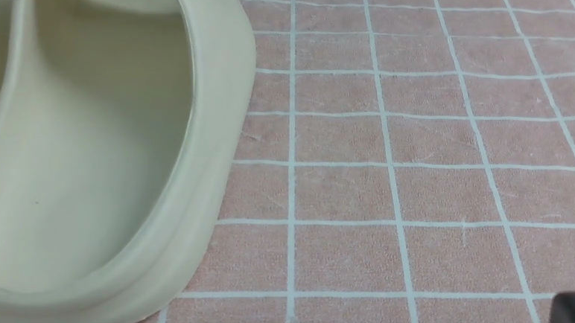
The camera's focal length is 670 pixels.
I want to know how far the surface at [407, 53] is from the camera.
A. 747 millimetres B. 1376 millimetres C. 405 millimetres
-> C.
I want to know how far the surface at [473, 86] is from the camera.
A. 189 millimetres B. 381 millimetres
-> B.
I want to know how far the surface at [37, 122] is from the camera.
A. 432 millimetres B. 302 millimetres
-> B.
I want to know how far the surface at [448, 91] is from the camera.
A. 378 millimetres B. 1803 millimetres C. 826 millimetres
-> A.
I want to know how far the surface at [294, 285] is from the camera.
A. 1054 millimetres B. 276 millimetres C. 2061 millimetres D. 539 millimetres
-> B.
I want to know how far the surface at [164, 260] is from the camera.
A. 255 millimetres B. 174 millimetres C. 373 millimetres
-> A.
